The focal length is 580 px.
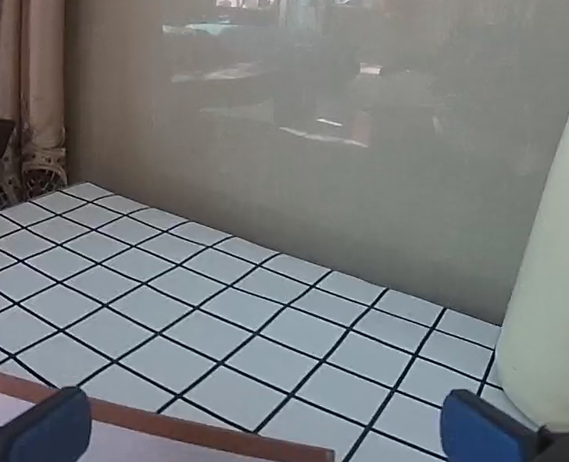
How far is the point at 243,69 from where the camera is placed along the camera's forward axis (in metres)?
0.497

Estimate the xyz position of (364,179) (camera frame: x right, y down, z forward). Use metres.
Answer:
(0.065, -0.042, 0.468)

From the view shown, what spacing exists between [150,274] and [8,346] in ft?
0.427

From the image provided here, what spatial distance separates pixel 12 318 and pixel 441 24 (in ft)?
1.196

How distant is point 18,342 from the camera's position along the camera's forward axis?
32.6 centimetres

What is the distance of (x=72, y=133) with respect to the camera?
0.624 meters

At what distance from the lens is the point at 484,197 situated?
0.422 m

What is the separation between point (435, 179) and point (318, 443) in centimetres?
23.7

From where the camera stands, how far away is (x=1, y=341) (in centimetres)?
32.4

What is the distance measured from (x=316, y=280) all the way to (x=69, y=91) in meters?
0.368

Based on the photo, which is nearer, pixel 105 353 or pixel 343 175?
pixel 105 353

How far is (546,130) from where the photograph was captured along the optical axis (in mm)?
386

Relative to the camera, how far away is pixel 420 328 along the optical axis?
0.395 m

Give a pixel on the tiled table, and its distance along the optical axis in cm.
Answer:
[205, 306], 39.4 cm

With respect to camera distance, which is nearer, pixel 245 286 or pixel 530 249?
pixel 530 249

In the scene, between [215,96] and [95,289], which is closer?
[95,289]

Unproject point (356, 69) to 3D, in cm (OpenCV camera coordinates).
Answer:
(5.6, -12.8, 44.7)

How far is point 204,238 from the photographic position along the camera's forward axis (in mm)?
490
